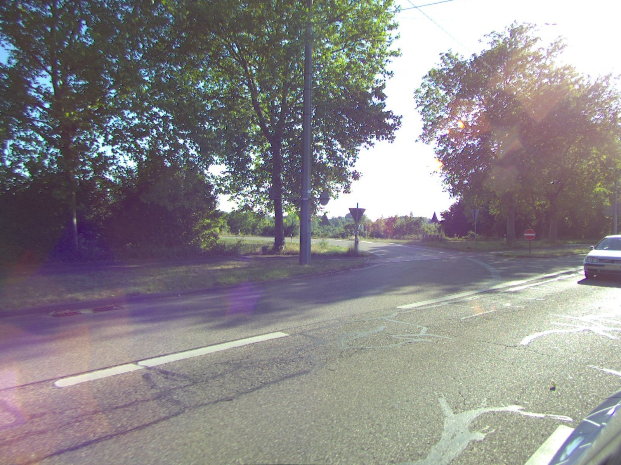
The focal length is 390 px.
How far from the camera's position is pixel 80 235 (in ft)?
57.0

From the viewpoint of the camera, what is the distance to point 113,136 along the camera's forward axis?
12.8m

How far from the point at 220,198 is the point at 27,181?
11.1m

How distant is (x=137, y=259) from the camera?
16.2 meters

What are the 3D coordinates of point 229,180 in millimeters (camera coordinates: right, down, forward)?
(-5190, -3235, 24463)

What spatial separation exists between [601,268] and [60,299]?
15130mm

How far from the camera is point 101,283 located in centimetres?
917

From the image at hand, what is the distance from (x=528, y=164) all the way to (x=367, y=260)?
14.8 metres

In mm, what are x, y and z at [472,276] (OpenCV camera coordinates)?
(5144, 1362, 12675)

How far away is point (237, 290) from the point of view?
943 centimetres

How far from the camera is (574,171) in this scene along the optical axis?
124ft

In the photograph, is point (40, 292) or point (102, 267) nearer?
point (40, 292)

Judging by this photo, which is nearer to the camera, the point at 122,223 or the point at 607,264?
the point at 607,264

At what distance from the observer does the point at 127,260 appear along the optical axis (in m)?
15.6

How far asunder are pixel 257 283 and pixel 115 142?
7097 mm

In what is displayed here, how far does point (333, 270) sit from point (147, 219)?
12.3 meters

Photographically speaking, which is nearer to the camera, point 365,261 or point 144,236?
point 365,261

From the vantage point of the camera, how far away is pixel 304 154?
54.6 ft

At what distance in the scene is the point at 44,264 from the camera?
13.3 metres

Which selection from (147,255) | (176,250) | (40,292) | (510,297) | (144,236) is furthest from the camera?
(144,236)

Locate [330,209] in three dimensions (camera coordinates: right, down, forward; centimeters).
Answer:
(133, -147, 2601)

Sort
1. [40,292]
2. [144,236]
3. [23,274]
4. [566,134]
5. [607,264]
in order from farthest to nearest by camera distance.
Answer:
[566,134] → [144,236] → [607,264] → [23,274] → [40,292]

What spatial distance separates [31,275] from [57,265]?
2216mm
